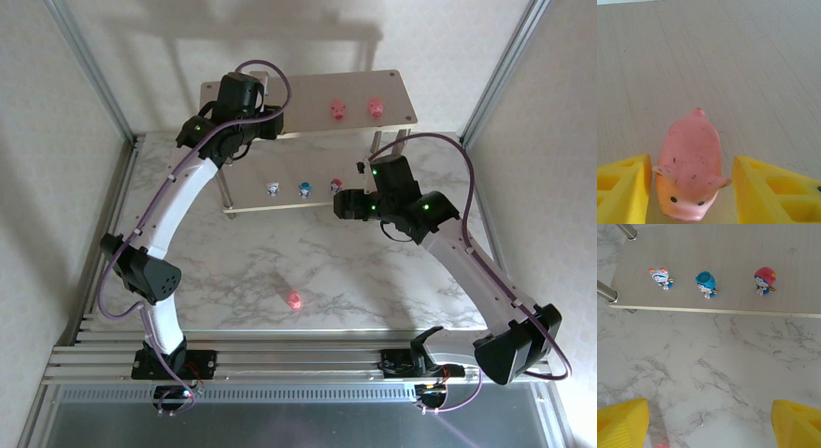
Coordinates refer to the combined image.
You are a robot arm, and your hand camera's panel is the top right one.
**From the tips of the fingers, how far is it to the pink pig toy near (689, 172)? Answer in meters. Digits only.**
0.019

